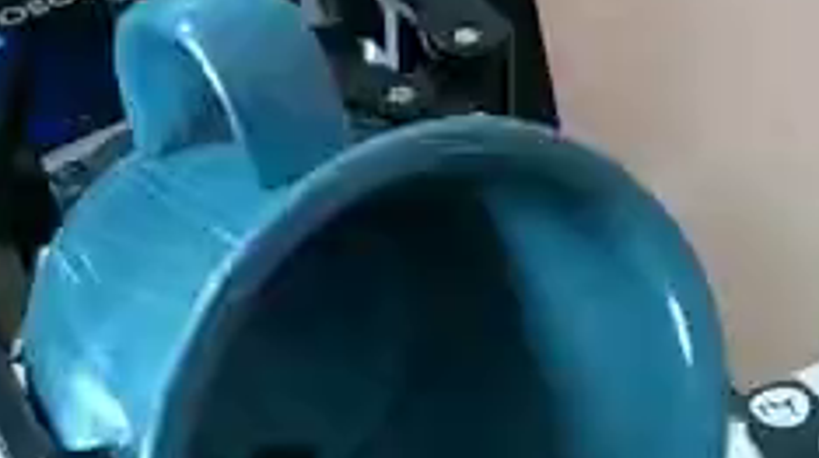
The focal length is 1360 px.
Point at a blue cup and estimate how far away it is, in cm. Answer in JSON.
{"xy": [456, 309], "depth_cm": 18.0}
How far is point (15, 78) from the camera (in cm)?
21.8
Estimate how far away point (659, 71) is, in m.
1.188
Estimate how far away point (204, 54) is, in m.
0.147
